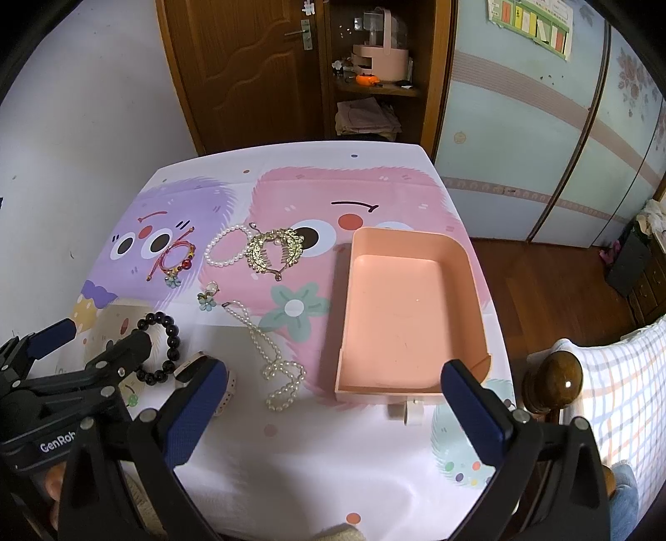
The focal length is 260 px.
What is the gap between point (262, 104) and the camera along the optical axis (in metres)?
1.137

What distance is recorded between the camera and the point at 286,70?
973 mm

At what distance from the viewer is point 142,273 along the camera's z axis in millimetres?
311

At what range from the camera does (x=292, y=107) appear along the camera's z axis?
1.176 metres

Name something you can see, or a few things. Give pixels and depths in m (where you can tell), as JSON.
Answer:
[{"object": "wooden bedpost knob", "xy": [556, 381]}, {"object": "tray", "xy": [475, 300], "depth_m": 0.220}, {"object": "black beads", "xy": [167, 350], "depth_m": 0.245}, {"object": "pearl necklace", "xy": [273, 366]}]

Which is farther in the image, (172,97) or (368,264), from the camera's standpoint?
(172,97)

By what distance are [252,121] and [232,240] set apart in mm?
1325

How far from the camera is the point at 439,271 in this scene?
0.290m

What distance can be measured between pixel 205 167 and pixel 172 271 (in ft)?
0.967

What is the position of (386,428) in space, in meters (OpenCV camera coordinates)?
(0.047, 0.126, 0.198)

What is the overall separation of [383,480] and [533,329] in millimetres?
1170

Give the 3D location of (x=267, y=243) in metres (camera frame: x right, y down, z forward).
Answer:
(-0.088, -0.057, 0.327)

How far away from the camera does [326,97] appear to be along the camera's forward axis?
1.121 meters

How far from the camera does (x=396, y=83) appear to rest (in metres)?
0.683

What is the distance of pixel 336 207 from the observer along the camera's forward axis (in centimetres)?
36.5

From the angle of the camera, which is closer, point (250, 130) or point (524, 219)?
point (524, 219)

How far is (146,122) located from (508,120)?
1601 millimetres

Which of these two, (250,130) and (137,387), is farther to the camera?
(250,130)
